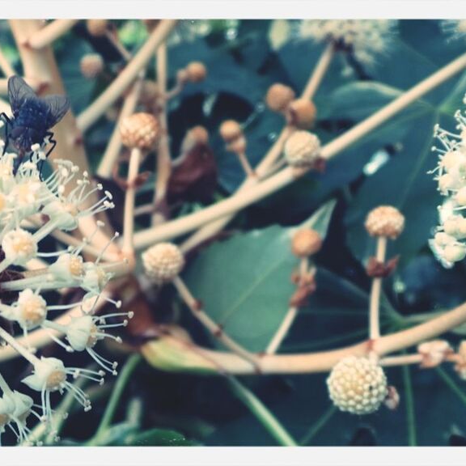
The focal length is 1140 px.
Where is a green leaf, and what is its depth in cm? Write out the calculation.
Location: (251, 280)
Opposite edges: (216, 320), (332, 201)
Span in the image = √((332 − 216)² + (320 − 201)²) = 166 px
Physical span ≈ 2.3 cm
Depth = focal length × physical span ÷ span in the image = 1140 × 2.3 ÷ 166 = 15.8 cm
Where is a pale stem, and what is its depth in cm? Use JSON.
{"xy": [320, 358], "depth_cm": 14.5}
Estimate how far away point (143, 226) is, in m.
0.15
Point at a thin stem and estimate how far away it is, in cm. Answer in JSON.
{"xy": [290, 171], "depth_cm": 15.0}
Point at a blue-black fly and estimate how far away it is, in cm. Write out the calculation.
Location: (31, 120)
Opposite edges: (17, 171), (34, 91)
Span in the image = √((34 − 17)² + (171 − 91)²) = 82 px
Physical span ≈ 1.0 cm
Depth = focal length × physical span ÷ span in the image = 1140 × 1.0 ÷ 82 = 13.9 cm
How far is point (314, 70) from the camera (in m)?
0.16
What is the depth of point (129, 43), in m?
0.17
